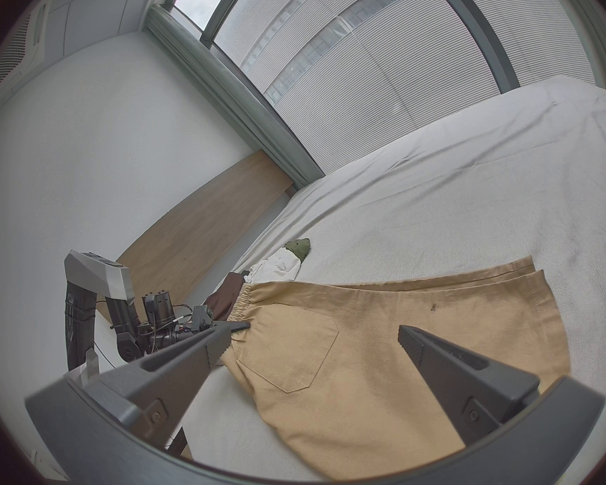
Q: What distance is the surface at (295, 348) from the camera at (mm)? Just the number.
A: 243
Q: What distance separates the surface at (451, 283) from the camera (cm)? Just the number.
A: 17.8
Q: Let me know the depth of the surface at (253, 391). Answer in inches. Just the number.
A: 8.2
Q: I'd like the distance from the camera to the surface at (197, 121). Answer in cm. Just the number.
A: 108.6
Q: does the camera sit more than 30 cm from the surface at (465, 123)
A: Yes.
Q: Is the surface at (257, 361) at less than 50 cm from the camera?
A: Yes.
